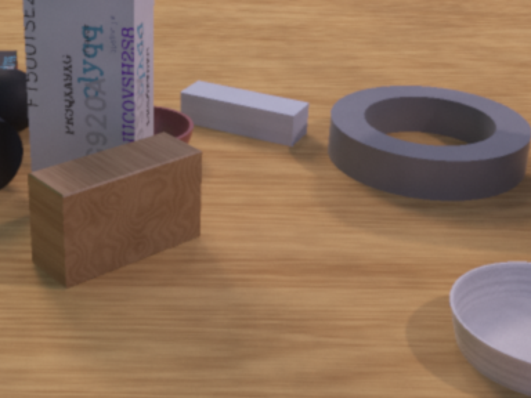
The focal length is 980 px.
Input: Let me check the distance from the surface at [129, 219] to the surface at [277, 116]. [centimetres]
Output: 17 centimeters
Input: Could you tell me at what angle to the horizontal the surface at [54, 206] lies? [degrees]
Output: 90 degrees
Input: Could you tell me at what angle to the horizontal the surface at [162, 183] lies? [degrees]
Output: 90 degrees
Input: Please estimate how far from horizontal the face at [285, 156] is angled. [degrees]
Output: 0 degrees
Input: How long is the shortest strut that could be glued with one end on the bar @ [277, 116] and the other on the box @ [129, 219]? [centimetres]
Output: 12 centimeters
